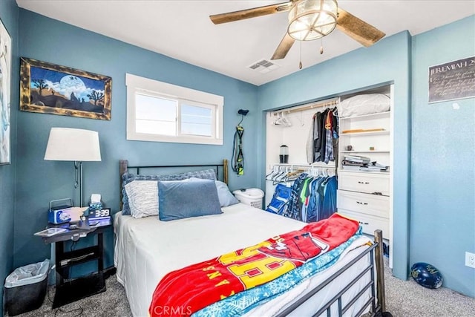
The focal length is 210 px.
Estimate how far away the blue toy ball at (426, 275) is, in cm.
206.2
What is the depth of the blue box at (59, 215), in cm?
191.6
